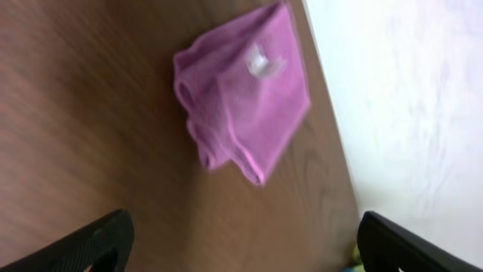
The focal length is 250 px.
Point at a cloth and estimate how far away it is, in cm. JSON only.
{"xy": [240, 85], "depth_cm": 21.4}
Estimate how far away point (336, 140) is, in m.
0.482
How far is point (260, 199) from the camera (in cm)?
33.7
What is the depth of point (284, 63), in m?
0.261
